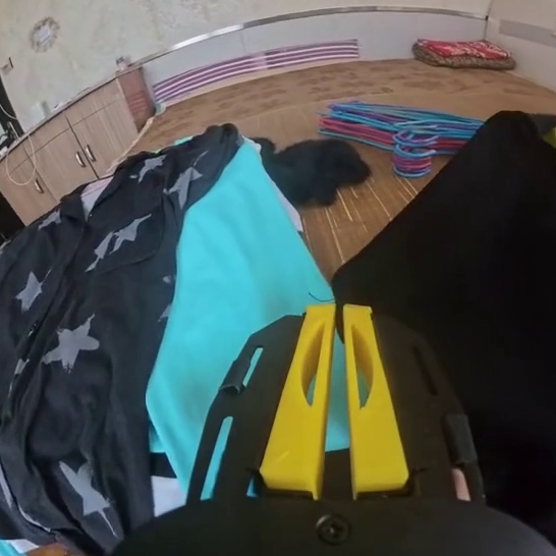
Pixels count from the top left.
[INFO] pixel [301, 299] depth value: 318 millimeters
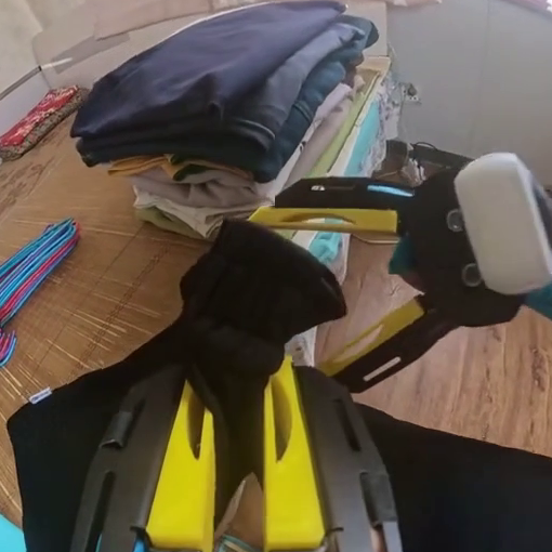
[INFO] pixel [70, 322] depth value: 480 millimeters
